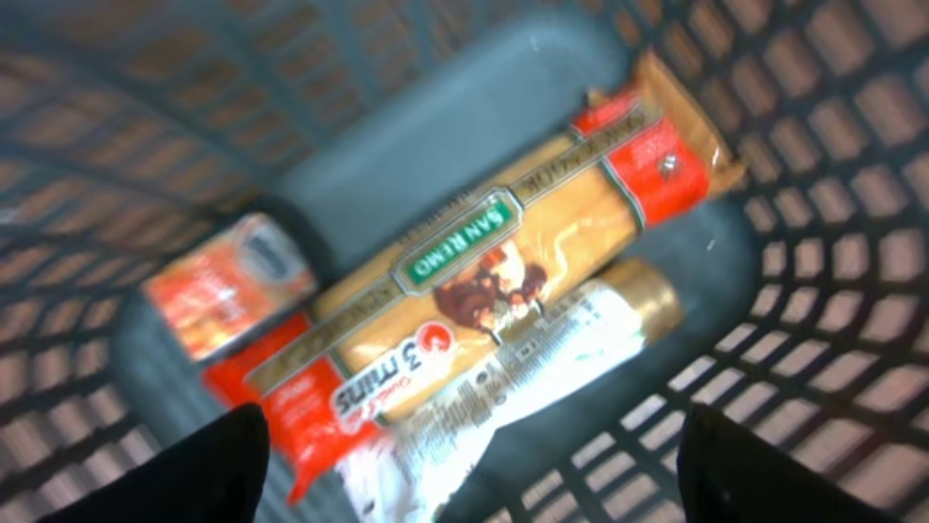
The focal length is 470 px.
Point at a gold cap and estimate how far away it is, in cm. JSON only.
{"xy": [636, 281], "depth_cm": 25.7}
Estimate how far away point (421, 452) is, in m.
0.249
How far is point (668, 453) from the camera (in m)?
0.230
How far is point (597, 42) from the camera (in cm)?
28.4
